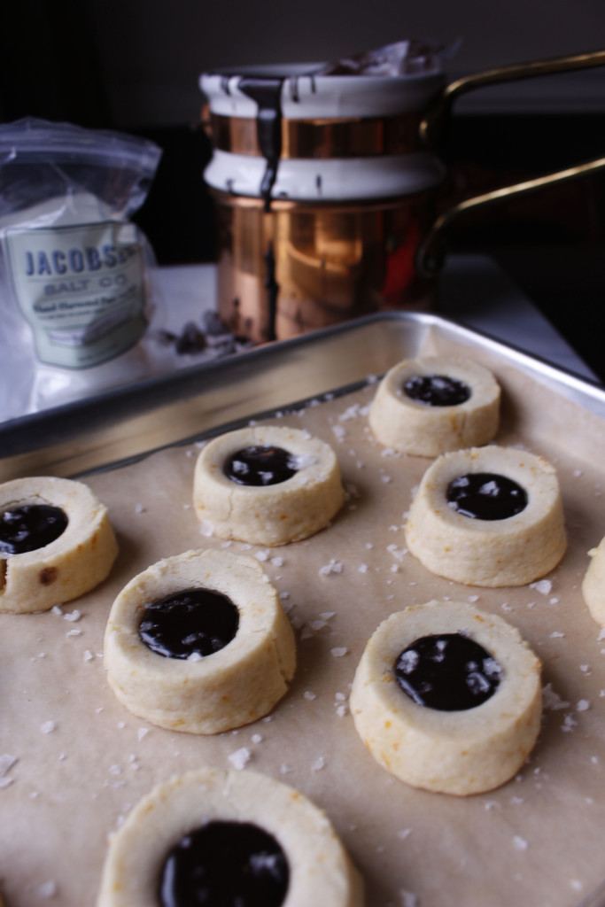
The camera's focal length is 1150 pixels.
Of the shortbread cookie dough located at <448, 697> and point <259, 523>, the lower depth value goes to the shortbread cookie dough located at <448, 697>.
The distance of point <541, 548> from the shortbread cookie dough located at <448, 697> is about 7 centimeters.
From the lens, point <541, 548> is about 37 centimeters away.
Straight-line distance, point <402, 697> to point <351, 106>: 23 centimeters.
